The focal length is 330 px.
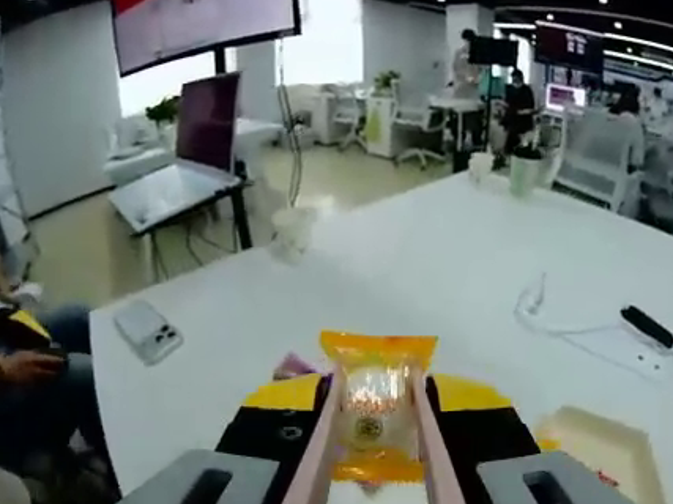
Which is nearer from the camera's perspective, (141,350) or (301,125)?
(141,350)

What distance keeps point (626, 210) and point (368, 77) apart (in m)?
4.619

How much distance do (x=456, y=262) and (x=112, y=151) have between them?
2.271m

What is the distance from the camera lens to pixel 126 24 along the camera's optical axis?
58.8cm

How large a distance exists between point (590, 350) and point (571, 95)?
2571 millimetres

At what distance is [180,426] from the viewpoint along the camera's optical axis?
0.323 metres

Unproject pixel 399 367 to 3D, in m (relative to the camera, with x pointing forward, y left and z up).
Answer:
(0.132, -0.025, -0.049)

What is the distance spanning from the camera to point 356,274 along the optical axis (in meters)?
0.574

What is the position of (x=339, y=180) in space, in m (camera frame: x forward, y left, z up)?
(3.335, -0.027, 0.725)

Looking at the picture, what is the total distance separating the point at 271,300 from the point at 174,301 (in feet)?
0.585

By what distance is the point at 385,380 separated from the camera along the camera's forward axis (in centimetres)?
12.7

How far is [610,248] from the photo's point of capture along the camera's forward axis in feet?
1.844

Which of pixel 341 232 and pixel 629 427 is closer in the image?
pixel 629 427

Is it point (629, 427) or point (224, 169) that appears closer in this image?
point (629, 427)

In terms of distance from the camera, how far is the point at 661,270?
1.508 ft

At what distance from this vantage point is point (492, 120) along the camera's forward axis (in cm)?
362.4

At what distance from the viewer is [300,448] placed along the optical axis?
0.067 meters

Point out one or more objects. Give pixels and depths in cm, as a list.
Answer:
- snack packet [375, 407]: 11.8 cm
